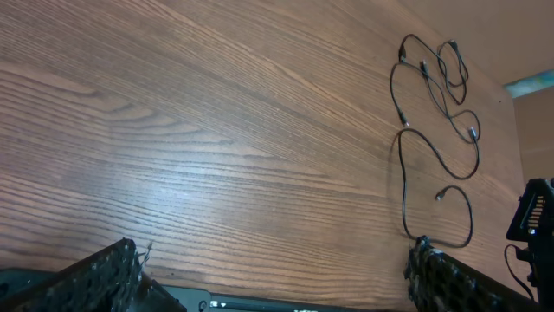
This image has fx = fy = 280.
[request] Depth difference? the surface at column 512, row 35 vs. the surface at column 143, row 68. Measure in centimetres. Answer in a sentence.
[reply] Taking the surface at column 143, row 68 as the reference, the surface at column 512, row 35 is farther away by 41.4 cm.
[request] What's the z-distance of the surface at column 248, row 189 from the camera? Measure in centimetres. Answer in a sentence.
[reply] From where the picture was taken, the surface at column 248, row 189 is about 41.2 cm away.
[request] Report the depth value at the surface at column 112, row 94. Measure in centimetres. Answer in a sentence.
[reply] The range from the camera to the surface at column 112, row 94 is 34.5 cm.
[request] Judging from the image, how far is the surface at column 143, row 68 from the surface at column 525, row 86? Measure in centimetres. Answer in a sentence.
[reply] The surface at column 525, row 86 lies at a distance from the surface at column 143, row 68 of about 120.1 cm.
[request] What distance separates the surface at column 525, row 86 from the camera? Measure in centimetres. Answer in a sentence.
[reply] The z-distance from the camera to the surface at column 525, row 86 is 96.5 cm.
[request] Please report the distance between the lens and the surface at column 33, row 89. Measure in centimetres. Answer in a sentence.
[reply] Looking through the camera, the surface at column 33, row 89 is about 30.6 cm away.
